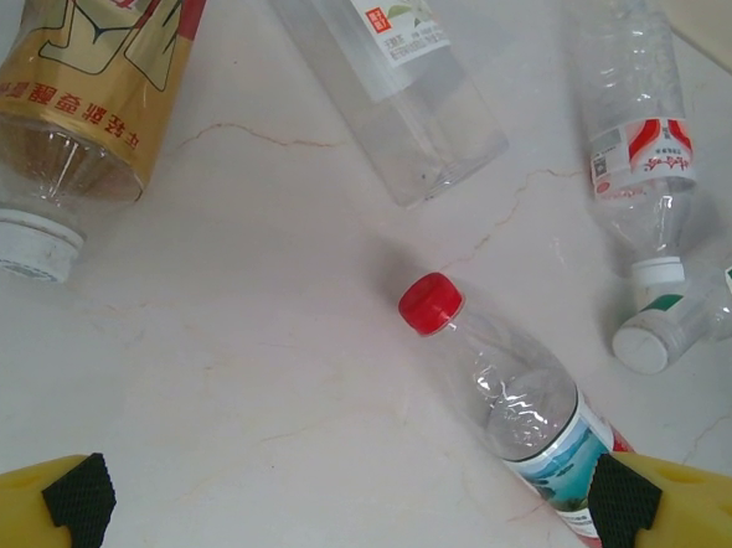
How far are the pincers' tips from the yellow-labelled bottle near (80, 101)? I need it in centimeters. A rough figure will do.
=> 16
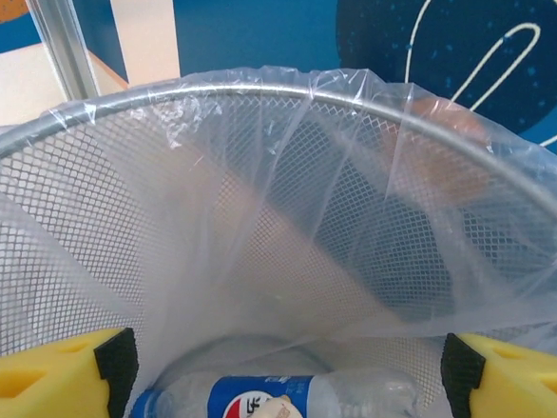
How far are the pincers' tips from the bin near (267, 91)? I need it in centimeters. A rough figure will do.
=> 12
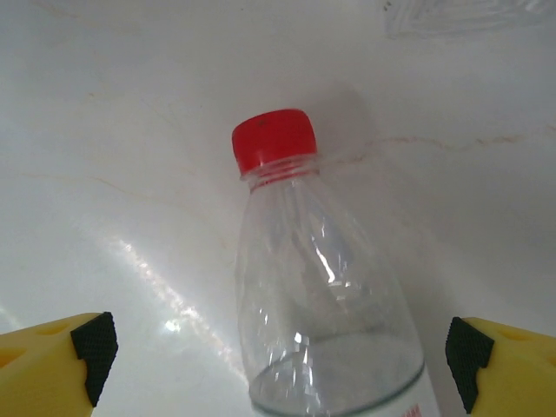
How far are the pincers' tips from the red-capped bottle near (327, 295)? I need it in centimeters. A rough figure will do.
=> 7
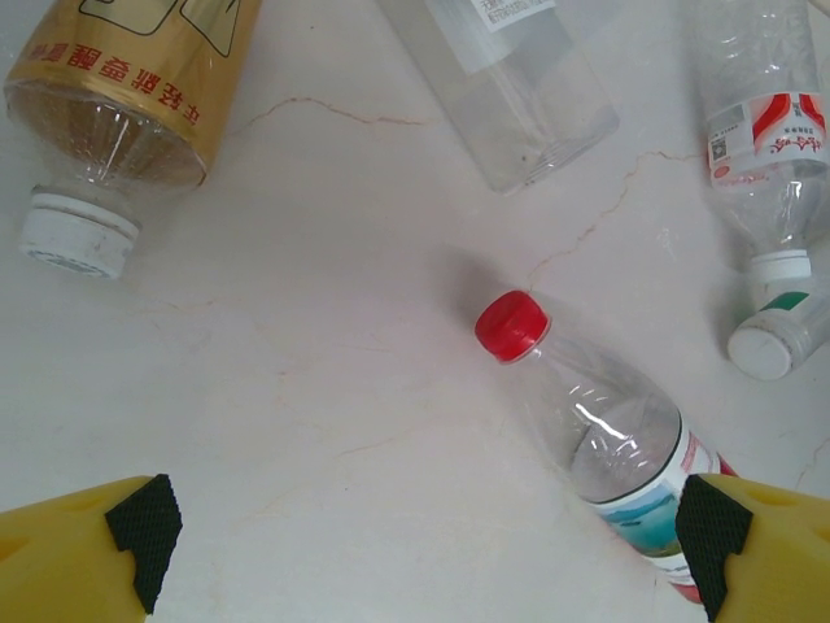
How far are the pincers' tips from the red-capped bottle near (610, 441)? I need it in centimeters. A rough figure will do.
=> 21
